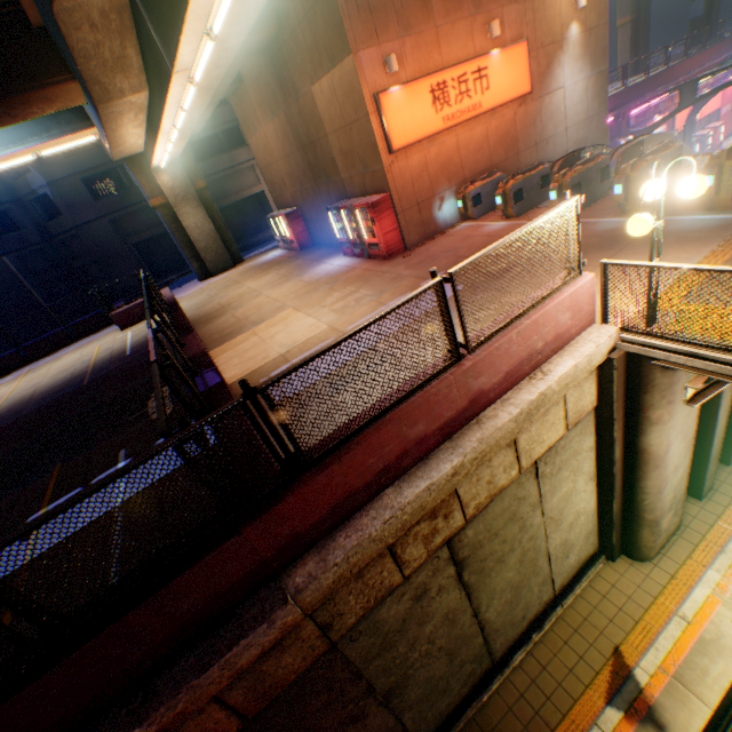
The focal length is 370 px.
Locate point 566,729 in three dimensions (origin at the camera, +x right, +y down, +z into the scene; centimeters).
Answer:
(370, 670, 675)

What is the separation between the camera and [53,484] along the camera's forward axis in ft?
25.7

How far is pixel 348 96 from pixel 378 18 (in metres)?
2.00

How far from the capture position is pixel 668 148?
360 inches

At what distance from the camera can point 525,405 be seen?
5086mm

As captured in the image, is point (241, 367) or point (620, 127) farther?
point (620, 127)

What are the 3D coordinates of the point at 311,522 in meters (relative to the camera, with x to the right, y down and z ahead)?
(-0.63, 1.80, 4.21)

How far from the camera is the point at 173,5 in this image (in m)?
5.86

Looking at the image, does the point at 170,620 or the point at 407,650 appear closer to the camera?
the point at 170,620

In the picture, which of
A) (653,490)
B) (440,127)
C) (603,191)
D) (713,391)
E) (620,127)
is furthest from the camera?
(620,127)

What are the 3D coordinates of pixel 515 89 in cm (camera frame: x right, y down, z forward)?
(543, -1004, 1330)

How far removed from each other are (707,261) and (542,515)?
17.7 feet

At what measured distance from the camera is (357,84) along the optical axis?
1080 centimetres

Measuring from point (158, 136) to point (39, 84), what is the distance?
3.37 metres

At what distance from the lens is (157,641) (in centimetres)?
365

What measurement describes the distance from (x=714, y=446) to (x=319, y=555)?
939 cm

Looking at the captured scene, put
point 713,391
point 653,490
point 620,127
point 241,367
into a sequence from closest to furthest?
point 713,391
point 653,490
point 241,367
point 620,127

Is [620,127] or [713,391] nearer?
[713,391]

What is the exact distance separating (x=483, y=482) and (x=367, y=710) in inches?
160

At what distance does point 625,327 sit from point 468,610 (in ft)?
17.8

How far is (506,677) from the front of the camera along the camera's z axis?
7629 millimetres

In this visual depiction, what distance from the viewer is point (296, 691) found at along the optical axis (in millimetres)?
4703

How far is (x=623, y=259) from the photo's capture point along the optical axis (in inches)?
298
